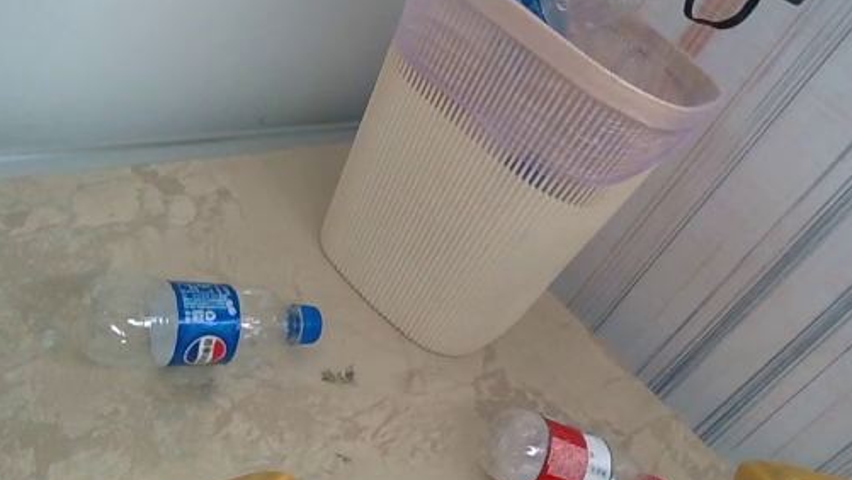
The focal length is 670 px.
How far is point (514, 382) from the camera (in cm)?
63.1
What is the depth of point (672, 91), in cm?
57.7
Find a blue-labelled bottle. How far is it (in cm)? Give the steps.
Location: (147, 320)
Endpoints: (91, 320), (322, 328)
Size in pixels = sqrt((322 - 91)^2 + (328 - 320)^2) = 231 px
True size: about 15.6 cm
Depth = focal length * true size / size in pixels = 670 * 15.6 / 231 = 45.2 cm
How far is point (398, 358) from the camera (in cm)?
57.7
